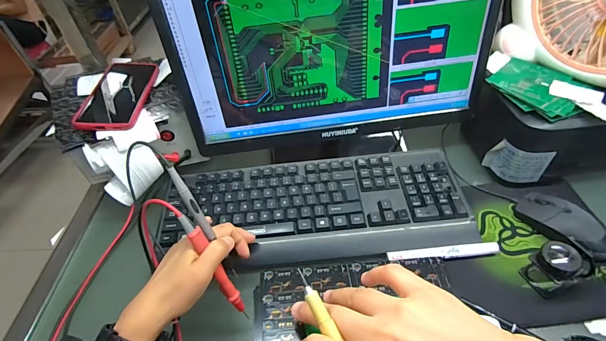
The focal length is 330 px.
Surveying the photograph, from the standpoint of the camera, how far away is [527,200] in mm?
463

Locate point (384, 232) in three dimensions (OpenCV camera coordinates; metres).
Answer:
(0.109, 0.083, 0.433)

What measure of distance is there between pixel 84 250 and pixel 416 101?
1.759ft

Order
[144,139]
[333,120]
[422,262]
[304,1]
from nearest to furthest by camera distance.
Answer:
[422,262], [304,1], [144,139], [333,120]

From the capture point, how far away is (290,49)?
430 mm

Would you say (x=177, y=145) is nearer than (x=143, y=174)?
No

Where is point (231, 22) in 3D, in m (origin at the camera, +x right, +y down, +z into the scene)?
(-0.088, -0.184, 0.404)

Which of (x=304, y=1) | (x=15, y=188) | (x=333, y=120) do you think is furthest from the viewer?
(x=15, y=188)

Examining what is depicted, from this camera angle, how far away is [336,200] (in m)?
0.462

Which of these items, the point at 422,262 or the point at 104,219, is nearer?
the point at 422,262

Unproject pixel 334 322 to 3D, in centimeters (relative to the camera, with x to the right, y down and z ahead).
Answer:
(2.0, 9.9, 21.2)

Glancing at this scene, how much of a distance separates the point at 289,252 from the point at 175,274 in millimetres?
164

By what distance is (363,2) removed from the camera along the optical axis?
1.327 feet

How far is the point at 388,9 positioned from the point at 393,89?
11.0 centimetres

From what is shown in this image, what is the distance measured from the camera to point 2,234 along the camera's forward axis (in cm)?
135.0

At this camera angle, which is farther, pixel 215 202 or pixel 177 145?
pixel 177 145

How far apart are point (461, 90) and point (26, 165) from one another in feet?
5.781

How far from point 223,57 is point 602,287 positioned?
21.49 inches

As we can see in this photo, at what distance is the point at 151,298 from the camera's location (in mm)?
308

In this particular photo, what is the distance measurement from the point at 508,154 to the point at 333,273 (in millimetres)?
337

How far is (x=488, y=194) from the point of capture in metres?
0.500

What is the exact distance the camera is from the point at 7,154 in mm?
1368

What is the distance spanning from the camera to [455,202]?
452 millimetres
